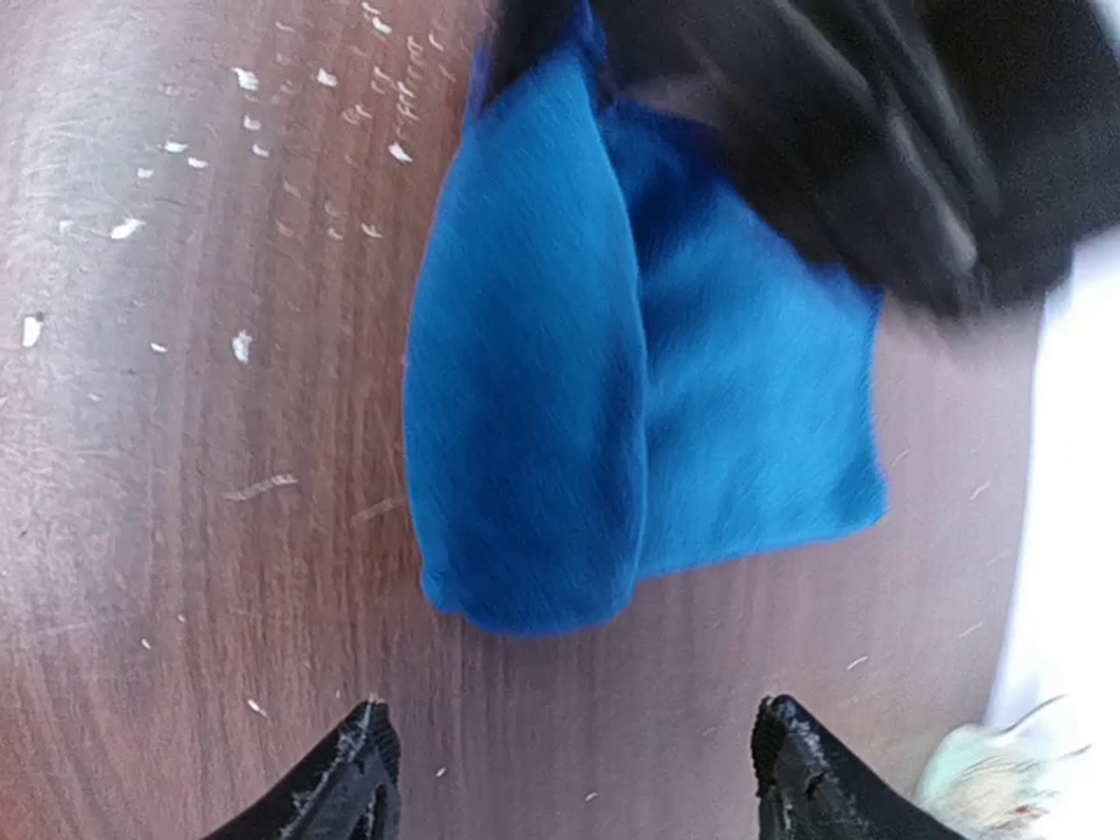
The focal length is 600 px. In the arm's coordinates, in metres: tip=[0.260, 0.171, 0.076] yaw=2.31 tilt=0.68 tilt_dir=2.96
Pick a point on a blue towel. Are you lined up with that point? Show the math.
Blue towel: pixel (636, 377)
Spot straight below the gripper: (440, 621)
Gap right in the picture ≈ 0.025 m
Gap up in the picture ≈ 0.061 m
Picture right, in the arm's axes = (cos(yaw), sin(yaw)) = (cos(2.31), sin(2.31)) = (-0.674, 0.739)
Picture up, in the arm's axes = (-sin(yaw), cos(yaw)) = (-0.739, -0.674)
Move = gap right × picture right + gap up × picture up = 0.025 × (-0.674, 0.739) + 0.061 × (-0.739, -0.674) = (-0.062, -0.023) m
New position = tip + move = (0.260, 0.171) + (-0.062, -0.023) = (0.198, 0.148) m
Length of the move = √((-0.062)² + (-0.023)²) = 0.066 m
Lined up (within 0.02 m)? 0.066 ≥ 0.02, so no
